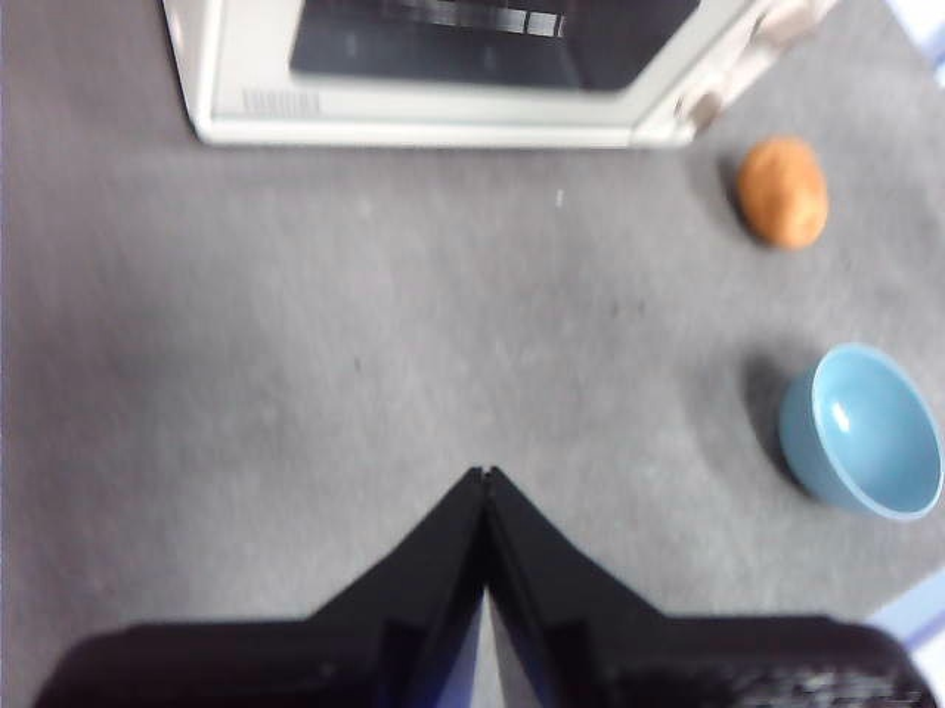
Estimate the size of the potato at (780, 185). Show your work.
True size ~ 9.2 cm
Endpoints: (765, 140), (801, 246)
Size in the image = sqrt((801 - 765)**2 + (246 - 140)**2) = 112 px
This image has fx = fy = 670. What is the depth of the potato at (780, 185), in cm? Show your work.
Depth = focal length * true size / size in the image = 670 * 9.2 / 112 = 55.0 cm
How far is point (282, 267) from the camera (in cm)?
37.7
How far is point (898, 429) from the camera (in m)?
0.488
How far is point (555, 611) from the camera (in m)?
0.079
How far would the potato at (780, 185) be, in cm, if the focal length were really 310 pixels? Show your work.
Depth = focal length * true size / size in the image = 310 * 9.2 / 112 = 25.5 cm
